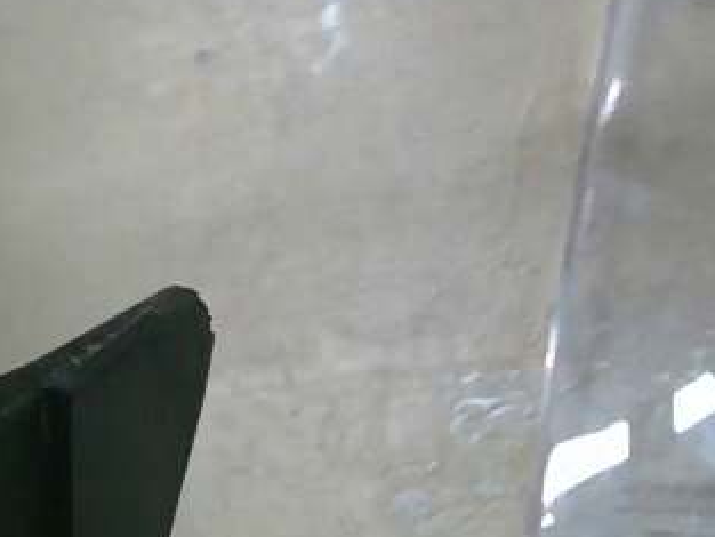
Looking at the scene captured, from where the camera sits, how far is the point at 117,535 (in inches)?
4.80

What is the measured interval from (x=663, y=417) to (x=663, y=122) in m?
0.07

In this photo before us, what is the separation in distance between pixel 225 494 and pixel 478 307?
0.298 feet

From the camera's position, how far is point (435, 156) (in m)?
0.23

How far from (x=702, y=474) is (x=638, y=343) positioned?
0.04 meters

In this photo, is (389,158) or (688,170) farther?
(389,158)

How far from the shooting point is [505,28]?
215mm

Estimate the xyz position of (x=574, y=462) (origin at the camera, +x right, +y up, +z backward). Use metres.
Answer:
(0.054, -0.048, -0.242)

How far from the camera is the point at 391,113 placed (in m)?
0.23

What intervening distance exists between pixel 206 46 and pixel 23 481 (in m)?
0.16

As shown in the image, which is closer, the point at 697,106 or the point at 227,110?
the point at 697,106

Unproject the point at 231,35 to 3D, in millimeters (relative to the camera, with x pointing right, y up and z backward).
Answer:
(-29, 55, -236)

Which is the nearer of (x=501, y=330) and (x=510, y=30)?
(x=510, y=30)

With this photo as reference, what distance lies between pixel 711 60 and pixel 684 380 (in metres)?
0.07

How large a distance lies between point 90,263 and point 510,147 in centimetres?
11.5

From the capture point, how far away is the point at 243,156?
24.5 centimetres

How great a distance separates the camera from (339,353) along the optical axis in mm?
254

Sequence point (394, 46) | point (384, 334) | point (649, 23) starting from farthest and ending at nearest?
point (384, 334) → point (394, 46) → point (649, 23)

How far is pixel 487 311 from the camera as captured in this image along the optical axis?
0.779 feet

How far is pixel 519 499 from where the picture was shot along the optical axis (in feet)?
0.82

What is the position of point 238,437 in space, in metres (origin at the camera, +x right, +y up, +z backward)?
(-0.030, -0.044, -0.271)

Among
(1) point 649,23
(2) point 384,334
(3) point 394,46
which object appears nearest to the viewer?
(1) point 649,23

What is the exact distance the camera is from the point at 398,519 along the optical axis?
0.864ft
